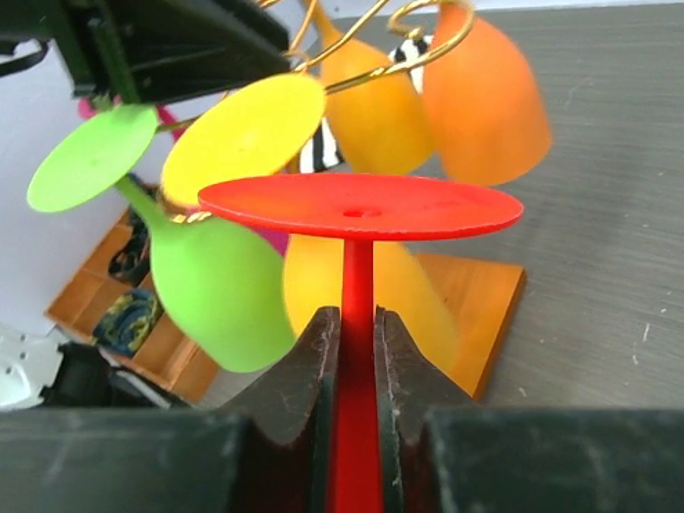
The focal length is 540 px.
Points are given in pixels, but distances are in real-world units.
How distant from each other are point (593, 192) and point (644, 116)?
4.35 inches

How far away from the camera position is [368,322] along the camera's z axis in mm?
129

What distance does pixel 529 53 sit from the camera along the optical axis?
0.710 metres

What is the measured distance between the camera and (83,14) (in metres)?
0.233

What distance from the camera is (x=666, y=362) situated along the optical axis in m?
0.419

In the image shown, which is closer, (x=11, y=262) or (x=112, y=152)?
(x=112, y=152)

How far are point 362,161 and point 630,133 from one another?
0.333 m

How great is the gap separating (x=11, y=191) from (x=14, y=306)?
170mm

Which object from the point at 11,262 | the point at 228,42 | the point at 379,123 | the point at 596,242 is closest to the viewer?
the point at 228,42

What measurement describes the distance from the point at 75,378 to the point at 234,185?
1.638ft

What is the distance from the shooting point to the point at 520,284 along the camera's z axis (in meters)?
0.511

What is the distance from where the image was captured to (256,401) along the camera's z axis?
0.277ft

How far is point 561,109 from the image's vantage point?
0.626 metres

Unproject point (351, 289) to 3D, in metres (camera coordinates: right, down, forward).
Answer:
(0.002, 0.008, 0.130)

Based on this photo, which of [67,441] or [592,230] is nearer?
[67,441]

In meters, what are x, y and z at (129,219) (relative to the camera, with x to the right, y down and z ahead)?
(-0.329, -0.058, 0.853)

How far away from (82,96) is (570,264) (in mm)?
431

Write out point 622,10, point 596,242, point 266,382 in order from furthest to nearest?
1. point 622,10
2. point 596,242
3. point 266,382

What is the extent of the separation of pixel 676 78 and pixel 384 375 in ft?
2.083

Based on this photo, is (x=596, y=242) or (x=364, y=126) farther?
(x=596, y=242)

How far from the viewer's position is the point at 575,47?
2.213ft

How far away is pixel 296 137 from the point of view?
21.0cm

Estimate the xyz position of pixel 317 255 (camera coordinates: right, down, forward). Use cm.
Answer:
(-1.2, -0.1, 26.9)
